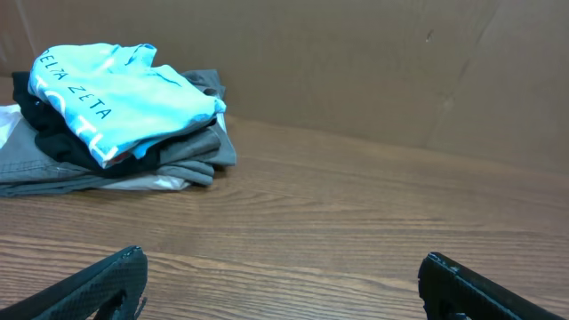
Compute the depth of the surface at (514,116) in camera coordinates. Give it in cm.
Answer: Its depth is about 61.4 cm.
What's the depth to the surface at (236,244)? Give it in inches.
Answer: Maybe 12.2 in.
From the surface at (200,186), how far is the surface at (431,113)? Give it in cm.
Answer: Estimated: 49.5 cm.
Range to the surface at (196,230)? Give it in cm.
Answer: 31.7 cm, roughly.
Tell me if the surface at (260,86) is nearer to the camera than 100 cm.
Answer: Yes
